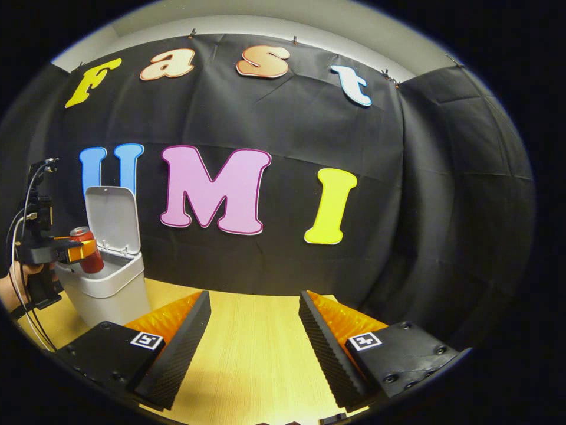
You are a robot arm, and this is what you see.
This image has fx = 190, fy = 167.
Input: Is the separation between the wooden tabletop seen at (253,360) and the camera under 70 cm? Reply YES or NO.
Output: YES
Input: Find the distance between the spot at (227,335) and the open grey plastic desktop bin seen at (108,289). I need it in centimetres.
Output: about 38.8 cm
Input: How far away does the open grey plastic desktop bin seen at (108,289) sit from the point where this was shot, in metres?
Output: about 0.212 m
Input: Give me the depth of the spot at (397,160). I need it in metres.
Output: about 0.686 m
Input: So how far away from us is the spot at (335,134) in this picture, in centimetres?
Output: about 60.1 cm
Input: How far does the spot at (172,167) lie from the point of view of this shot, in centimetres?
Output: about 49.8 cm
